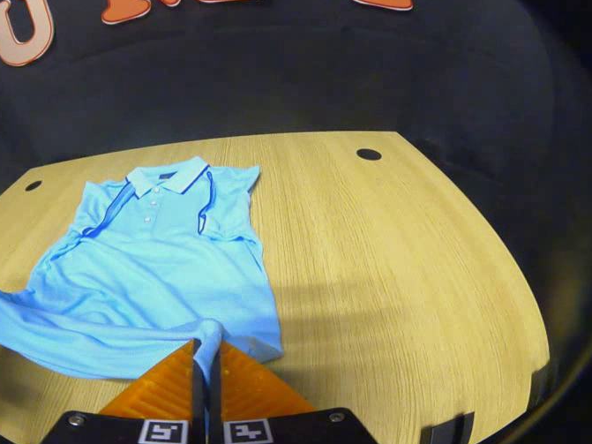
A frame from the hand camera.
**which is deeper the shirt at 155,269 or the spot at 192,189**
the spot at 192,189

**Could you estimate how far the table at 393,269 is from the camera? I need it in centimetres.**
31.4 cm

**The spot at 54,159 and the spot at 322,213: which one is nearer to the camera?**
the spot at 322,213

